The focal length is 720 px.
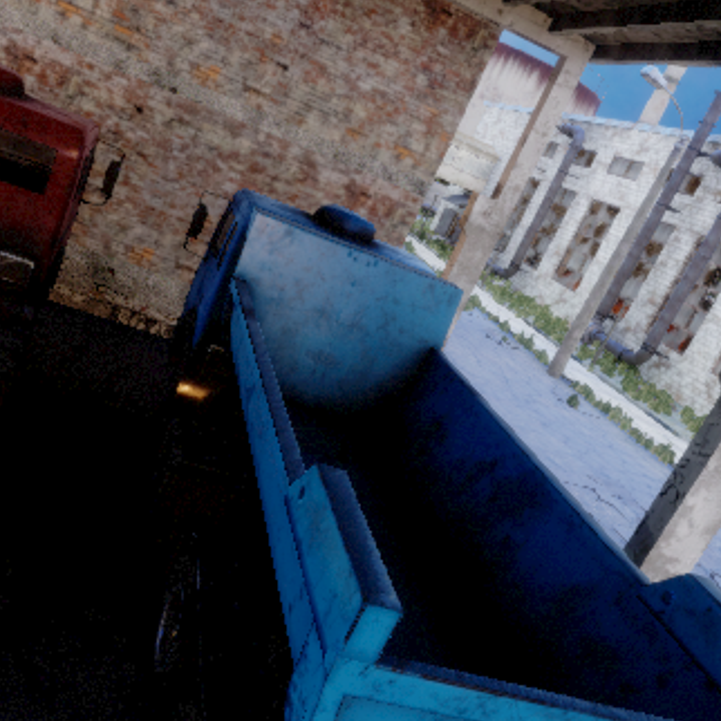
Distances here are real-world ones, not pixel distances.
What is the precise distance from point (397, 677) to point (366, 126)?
11417 millimetres

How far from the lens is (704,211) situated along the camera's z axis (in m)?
34.6

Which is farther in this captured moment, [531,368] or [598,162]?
[598,162]

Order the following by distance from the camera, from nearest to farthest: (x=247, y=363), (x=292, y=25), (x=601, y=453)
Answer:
(x=247, y=363)
(x=292, y=25)
(x=601, y=453)

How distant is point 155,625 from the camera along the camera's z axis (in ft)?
21.5

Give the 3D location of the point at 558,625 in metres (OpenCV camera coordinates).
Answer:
(1.43, 1.95, 5.70)

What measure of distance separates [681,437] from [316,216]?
2032cm

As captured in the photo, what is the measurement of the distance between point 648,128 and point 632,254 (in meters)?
8.13

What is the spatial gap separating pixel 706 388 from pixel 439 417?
26854 mm

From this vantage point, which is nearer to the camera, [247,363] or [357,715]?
[357,715]

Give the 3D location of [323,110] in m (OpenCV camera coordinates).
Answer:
(-0.72, -4.59, 12.81)

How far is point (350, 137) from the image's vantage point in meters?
13.1

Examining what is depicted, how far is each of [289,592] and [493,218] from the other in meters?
10.7

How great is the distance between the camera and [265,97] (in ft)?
40.9

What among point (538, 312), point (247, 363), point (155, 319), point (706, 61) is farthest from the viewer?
point (538, 312)

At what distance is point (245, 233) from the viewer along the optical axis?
8.62 meters

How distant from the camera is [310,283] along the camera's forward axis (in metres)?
8.48

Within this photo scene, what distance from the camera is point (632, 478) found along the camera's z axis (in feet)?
62.4

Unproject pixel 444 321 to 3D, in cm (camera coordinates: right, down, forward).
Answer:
(100, -52, 914)

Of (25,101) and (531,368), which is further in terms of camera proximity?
(531,368)

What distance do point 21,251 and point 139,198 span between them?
409 centimetres

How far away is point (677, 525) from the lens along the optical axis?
7.91 meters

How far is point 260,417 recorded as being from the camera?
577 cm
